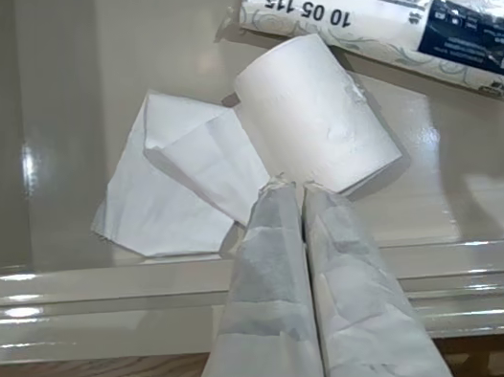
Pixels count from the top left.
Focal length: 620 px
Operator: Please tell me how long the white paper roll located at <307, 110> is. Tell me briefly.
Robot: The longest measurement of the white paper roll located at <307, 110> is around 10.1 cm.
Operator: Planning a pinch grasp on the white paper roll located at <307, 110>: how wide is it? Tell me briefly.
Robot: Width-wise, the white paper roll located at <307, 110> comes in at 7.0 cm.
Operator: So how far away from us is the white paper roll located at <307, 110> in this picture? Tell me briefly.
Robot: The distance between the lens and the white paper roll located at <307, 110> is 39.1 cm.
